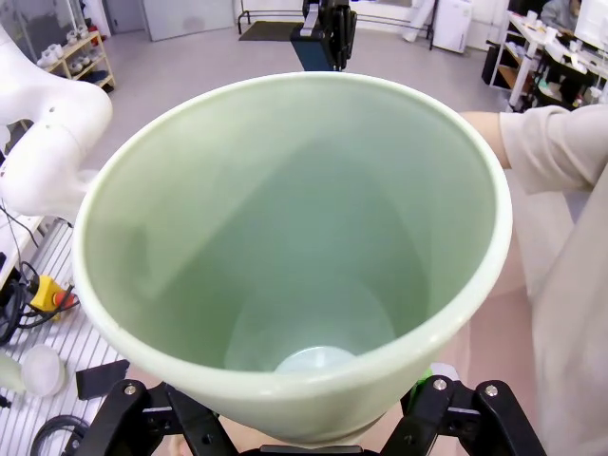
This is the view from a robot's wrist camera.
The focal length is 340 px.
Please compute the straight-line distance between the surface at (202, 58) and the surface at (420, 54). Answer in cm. 208
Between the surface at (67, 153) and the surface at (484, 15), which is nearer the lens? surface at (67, 153)
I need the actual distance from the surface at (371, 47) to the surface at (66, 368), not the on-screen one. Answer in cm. 336
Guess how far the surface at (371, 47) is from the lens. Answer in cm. 293
